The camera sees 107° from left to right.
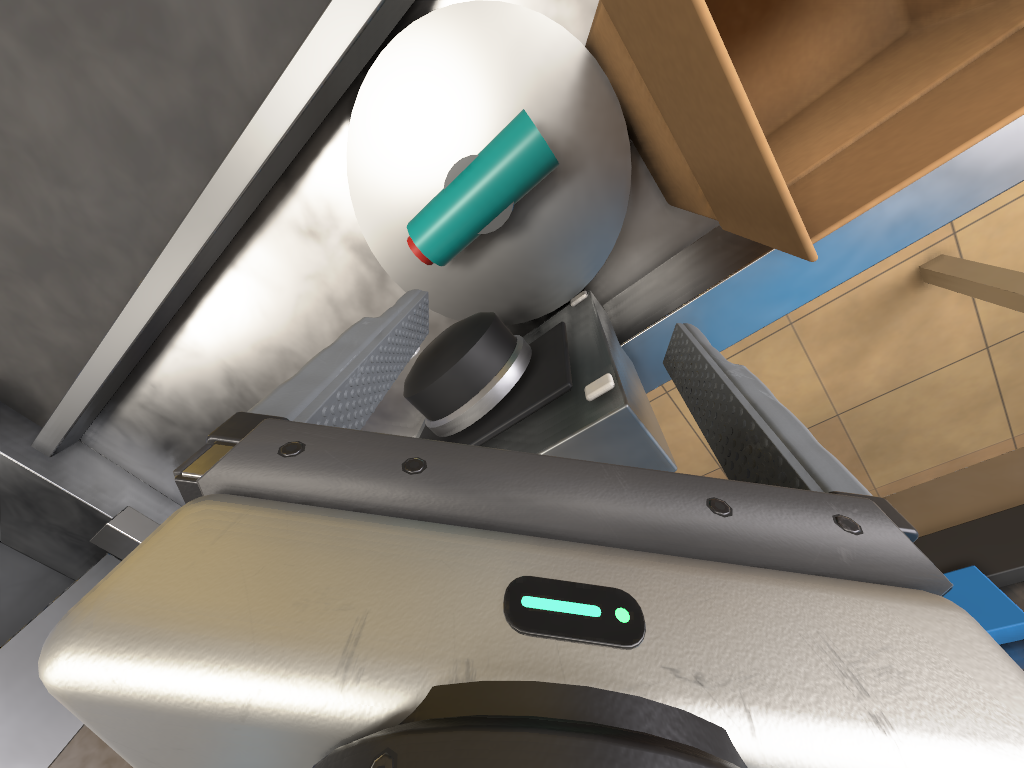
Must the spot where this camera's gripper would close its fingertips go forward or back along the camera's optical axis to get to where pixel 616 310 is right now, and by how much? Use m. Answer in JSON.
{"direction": "forward", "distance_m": 0.138}

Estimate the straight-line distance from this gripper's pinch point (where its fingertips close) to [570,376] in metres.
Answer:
0.034

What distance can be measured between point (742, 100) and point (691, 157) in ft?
0.259

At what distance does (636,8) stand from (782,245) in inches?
4.46

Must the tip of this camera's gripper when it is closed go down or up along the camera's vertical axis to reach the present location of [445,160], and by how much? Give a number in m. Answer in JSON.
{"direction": "up", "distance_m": 0.135}

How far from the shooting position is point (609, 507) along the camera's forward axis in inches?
2.74

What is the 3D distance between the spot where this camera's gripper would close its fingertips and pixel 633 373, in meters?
0.087

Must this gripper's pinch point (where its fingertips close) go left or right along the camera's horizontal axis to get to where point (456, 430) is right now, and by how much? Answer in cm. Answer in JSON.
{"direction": "left", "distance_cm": 5.7}

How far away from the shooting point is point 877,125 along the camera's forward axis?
19.7 centimetres

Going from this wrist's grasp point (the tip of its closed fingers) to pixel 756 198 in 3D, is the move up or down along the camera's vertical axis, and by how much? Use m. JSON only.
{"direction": "up", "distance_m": 0.047}

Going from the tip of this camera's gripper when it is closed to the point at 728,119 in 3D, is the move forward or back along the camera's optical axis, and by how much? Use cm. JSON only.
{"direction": "back", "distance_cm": 6.4}

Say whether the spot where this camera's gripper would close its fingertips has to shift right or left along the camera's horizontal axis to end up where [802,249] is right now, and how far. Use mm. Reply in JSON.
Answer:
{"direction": "right", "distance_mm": 95}

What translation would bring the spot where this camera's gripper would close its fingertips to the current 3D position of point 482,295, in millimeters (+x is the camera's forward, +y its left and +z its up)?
(130, 45, 47)

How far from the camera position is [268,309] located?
40.9 cm

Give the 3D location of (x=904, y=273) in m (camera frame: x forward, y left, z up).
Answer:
(1.165, -1.194, 0.336)

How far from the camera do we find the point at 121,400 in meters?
0.489

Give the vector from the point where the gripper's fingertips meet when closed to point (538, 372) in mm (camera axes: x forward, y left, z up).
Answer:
(48, 2, -22)

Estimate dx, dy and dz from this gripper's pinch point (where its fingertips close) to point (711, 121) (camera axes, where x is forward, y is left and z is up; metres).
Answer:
(-0.051, -0.061, 0.076)

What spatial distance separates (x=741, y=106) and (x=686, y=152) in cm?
8.1

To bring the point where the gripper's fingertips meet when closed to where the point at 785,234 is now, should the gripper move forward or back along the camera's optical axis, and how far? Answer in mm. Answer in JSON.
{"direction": "back", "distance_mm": 50}
